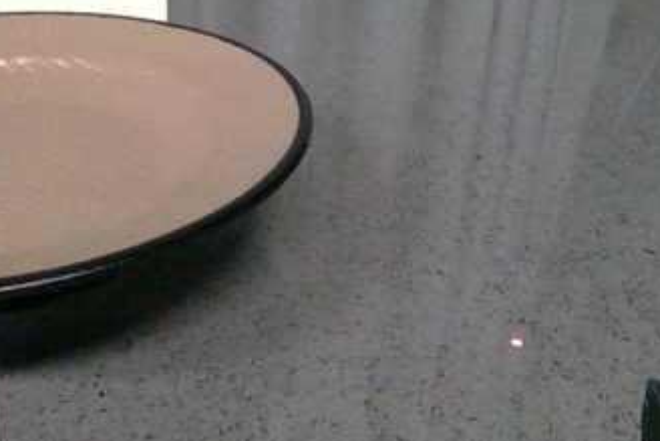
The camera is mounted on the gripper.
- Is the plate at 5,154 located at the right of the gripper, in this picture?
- No
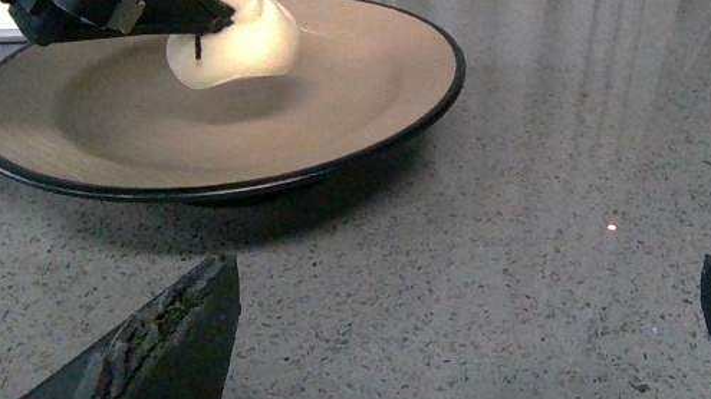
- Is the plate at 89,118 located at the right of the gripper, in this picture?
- No
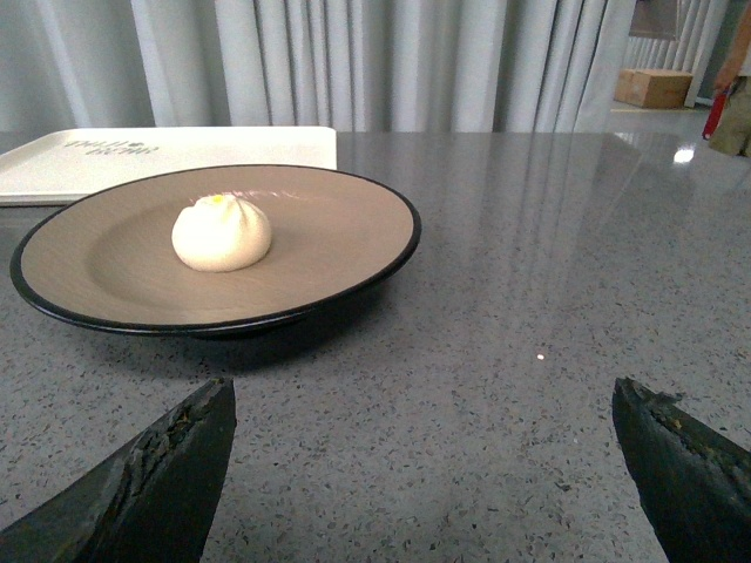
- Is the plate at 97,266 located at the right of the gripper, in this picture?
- No
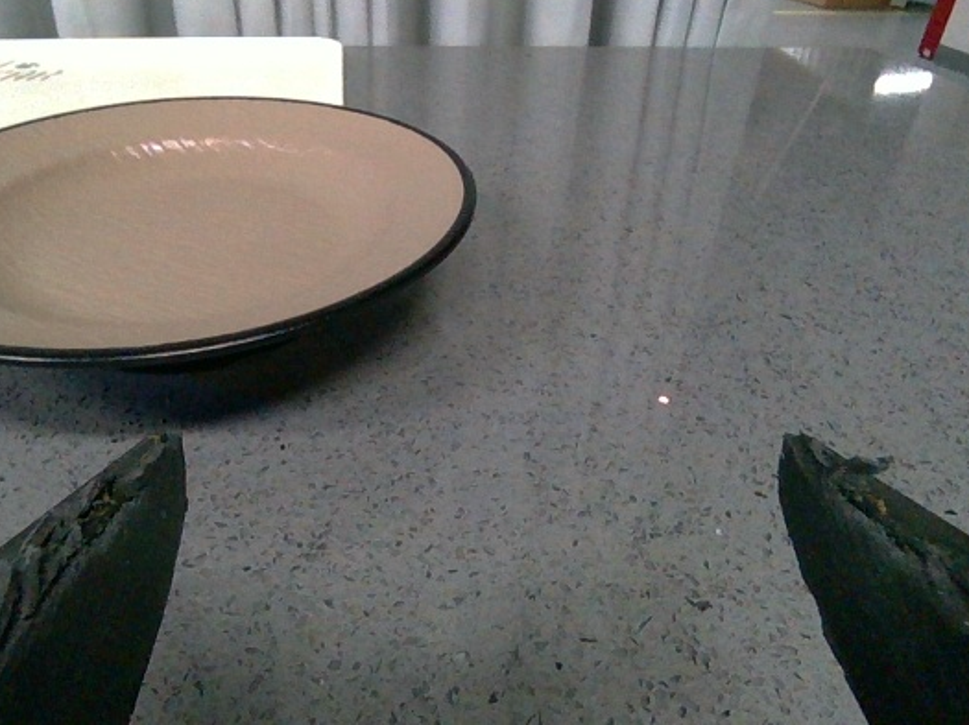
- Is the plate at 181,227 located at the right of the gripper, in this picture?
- No
